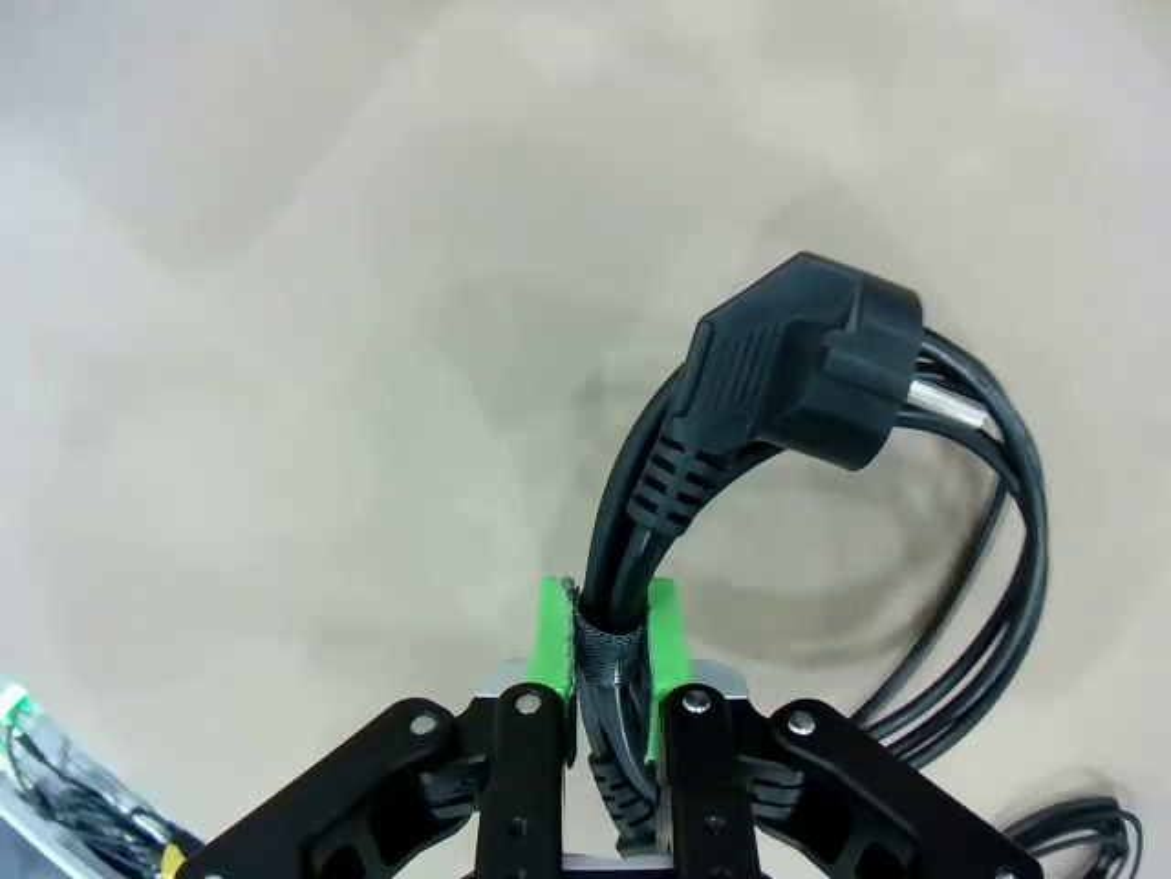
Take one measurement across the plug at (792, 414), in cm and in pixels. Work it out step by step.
True span ≈ 3.8 cm
Edge pixels: (681, 371), (879, 448)
Span in the image = √((879 - 681)² + (448 - 371)²) = 212 px
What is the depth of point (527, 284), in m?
0.181
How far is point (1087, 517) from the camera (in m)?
0.192
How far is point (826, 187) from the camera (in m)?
0.169
